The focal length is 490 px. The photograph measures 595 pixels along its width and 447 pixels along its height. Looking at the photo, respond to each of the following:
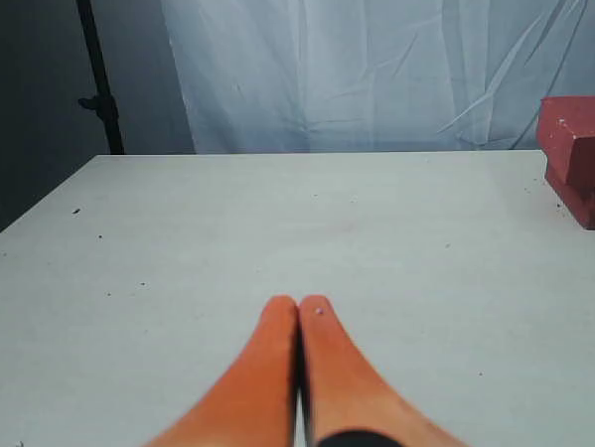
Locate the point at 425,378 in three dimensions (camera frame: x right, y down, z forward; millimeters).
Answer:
(87, 106, 341)

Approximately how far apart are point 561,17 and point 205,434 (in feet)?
2.293

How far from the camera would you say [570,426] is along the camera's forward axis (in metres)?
0.304

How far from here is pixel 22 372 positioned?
1.225 ft

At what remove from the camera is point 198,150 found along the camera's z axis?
0.780m

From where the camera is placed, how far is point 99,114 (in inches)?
30.30

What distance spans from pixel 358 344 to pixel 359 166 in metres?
0.327

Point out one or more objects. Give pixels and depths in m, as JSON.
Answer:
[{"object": "black stand", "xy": [98, 77], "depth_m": 0.739}, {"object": "stacked bricks", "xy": [577, 157], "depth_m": 0.460}]

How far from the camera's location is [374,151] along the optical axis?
0.727 m

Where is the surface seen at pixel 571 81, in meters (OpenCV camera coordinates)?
(0.358, -0.185, 0.642)

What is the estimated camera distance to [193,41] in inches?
27.25

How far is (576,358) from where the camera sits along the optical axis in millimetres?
350

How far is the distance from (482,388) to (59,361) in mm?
308

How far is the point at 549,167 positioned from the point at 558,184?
3.7 centimetres

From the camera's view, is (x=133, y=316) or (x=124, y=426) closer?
(x=124, y=426)

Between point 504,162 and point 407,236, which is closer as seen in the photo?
point 407,236

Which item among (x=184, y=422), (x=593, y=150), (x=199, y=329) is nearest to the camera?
(x=184, y=422)

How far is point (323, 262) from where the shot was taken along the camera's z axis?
467mm
